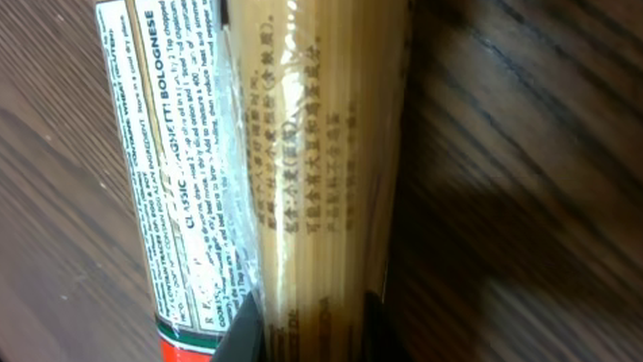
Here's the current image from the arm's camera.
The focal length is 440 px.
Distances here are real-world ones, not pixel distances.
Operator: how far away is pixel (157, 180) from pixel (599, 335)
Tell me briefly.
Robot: I get 3.9 inches.
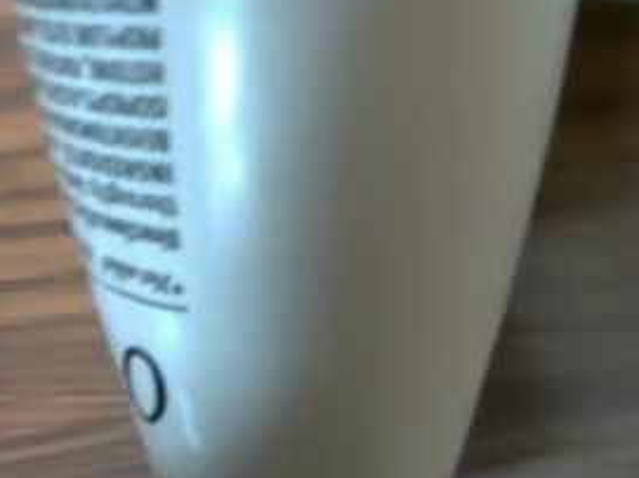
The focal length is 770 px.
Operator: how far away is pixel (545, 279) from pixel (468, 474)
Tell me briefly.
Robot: I get 1.5 inches.
